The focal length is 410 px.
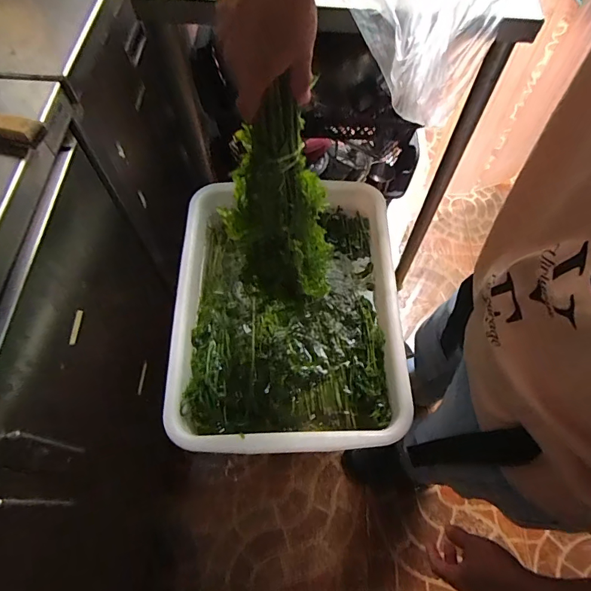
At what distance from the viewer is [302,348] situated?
2.232ft

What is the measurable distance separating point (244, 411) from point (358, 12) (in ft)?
2.000

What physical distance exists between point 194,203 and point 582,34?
1.076 meters

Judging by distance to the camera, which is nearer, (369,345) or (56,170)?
(56,170)

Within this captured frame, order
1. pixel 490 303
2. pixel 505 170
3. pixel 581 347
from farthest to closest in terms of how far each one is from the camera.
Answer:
pixel 505 170 → pixel 490 303 → pixel 581 347

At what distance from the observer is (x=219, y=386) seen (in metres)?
0.639

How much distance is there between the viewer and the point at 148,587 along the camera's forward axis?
896 millimetres

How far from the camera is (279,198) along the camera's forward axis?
0.430 m

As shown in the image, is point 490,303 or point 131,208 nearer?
point 490,303

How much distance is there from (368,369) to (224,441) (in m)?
0.252

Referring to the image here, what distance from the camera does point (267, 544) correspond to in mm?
976

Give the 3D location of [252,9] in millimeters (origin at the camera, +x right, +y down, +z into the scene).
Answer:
(-29, -191, 283)

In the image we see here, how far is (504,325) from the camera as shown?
29.2 centimetres

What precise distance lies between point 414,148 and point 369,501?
3.184 feet

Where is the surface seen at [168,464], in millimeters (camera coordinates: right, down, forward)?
(-295, 396, 941)

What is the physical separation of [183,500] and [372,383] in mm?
613

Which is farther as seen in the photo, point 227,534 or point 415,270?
point 415,270

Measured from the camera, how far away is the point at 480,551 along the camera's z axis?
40.6 cm

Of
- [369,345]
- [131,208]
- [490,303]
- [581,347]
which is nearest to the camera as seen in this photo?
[581,347]

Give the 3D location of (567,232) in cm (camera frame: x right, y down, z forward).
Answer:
(16.9, -3.8, 24.9)

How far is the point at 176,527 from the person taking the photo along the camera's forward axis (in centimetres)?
94.3

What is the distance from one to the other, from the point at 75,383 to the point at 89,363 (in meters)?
0.040

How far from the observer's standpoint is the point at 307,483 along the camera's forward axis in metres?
1.026
